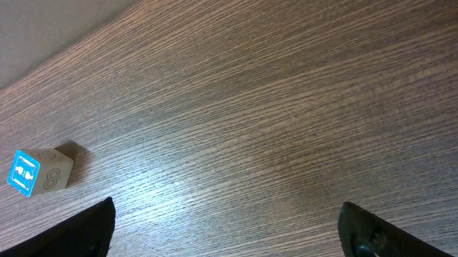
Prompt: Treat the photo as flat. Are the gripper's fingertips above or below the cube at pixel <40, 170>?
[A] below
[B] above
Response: A

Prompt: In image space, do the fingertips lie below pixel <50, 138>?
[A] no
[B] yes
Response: B

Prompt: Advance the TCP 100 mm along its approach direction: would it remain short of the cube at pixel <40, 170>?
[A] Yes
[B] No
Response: B

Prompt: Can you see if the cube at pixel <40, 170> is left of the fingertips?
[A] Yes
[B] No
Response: A

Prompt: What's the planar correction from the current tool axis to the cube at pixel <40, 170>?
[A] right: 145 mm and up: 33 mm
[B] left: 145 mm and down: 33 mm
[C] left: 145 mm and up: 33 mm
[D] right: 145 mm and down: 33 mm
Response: B

